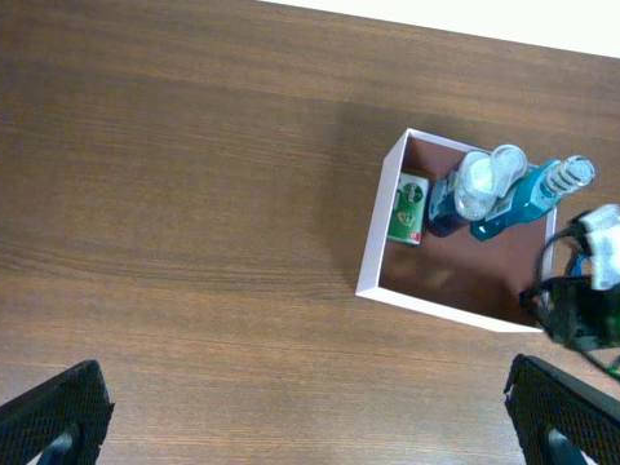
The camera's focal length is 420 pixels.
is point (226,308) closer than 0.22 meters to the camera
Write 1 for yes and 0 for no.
0
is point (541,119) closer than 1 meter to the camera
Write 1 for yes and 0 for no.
1
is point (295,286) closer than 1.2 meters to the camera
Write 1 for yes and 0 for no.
1
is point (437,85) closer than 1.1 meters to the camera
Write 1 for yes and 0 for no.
1
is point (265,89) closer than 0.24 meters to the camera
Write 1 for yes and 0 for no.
0
